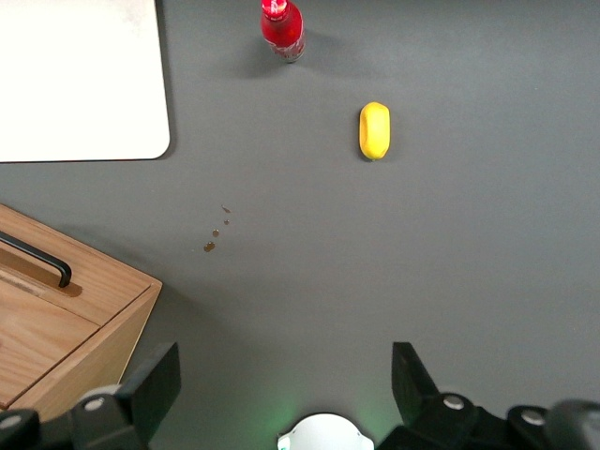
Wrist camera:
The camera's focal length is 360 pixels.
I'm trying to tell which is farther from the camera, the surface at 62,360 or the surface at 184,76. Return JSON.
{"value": "surface at 184,76"}
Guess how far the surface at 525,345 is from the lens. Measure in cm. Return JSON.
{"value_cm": 65.1}
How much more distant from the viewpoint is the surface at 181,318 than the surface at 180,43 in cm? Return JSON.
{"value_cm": 11.5}
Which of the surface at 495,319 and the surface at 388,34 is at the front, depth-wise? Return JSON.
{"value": "surface at 388,34"}
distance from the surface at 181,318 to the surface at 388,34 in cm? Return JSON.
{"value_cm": 58.3}
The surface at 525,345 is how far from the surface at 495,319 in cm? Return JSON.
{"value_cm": 8.1}
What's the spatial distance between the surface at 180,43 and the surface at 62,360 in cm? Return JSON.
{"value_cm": 45.5}
